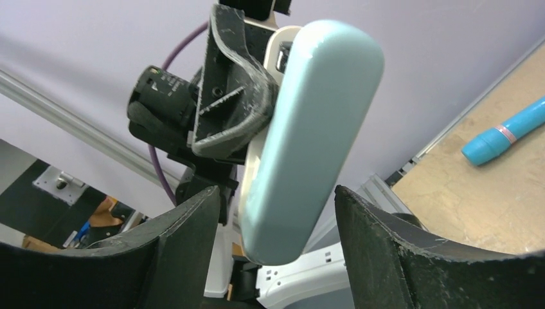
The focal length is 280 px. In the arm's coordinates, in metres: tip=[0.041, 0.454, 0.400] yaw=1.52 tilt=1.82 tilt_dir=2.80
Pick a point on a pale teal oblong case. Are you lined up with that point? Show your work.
Pale teal oblong case: pixel (335, 61)
Going straight down, the gripper lands at: (274, 207)
Offset right in the picture: about 0.071 m
Offset up in the picture: about -0.033 m (as if seen from straight overhead; perspective puts the point's pixel above the landing spot)
Picture right, in the arm's axes = (cos(yaw), sin(yaw)) = (cos(1.52), sin(1.52)) = (0.051, 0.999)
Picture up, in the arm's axes = (-sin(yaw), cos(yaw)) = (-0.999, 0.051)
Move = offset right * picture right + offset up * picture up = 0.071 * (0.051, 0.999) + (-0.033) * (-0.999, 0.051) = (0.037, 0.069) m
Target = tip + move = (0.041, 0.454) + (0.037, 0.069) = (0.078, 0.523) m
Length of the move = sqrt(0.037^2 + 0.069^2) = 0.078 m
Lined up (within 0.02 m)? 0.078 >= 0.02, so no
